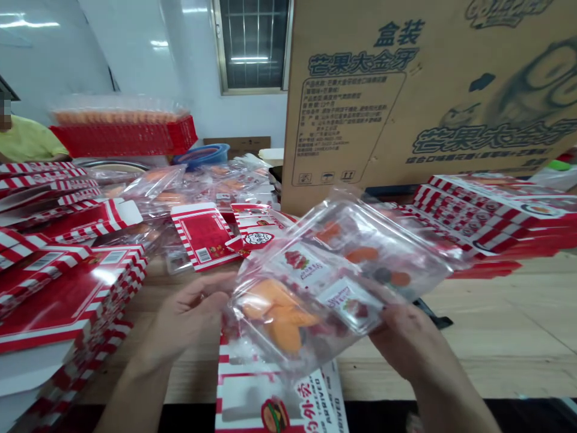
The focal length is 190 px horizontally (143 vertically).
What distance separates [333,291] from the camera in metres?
0.194

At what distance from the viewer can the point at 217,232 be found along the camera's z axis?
45.6 centimetres

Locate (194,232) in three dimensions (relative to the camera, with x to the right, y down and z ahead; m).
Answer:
(-0.235, 0.052, 0.438)

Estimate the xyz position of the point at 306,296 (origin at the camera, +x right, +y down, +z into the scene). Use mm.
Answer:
(15, 101, 190)

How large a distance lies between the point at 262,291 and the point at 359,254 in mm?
106

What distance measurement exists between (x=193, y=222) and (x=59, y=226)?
288 mm

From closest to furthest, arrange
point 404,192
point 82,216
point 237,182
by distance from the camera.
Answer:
1. point 82,216
2. point 404,192
3. point 237,182

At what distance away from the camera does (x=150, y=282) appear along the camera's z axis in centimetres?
38.5

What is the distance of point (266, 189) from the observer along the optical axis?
73.8 cm

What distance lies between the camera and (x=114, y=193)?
1.564 feet

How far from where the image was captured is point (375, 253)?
0.201 metres

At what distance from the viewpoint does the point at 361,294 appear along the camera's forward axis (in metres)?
0.195

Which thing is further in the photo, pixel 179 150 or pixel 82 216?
pixel 179 150

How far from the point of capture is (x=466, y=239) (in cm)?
44.2

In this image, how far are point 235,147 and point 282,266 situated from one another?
6.864ft

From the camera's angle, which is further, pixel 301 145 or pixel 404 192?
pixel 404 192

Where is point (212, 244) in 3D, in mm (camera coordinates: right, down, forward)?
(-188, 93, 442)

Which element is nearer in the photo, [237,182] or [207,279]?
[207,279]

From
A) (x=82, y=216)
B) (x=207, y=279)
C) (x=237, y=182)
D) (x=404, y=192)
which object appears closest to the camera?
(x=207, y=279)

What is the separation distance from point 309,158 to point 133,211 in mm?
465

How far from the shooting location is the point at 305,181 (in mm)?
513

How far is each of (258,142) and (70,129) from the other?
1.551 meters

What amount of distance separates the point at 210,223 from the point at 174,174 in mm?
270
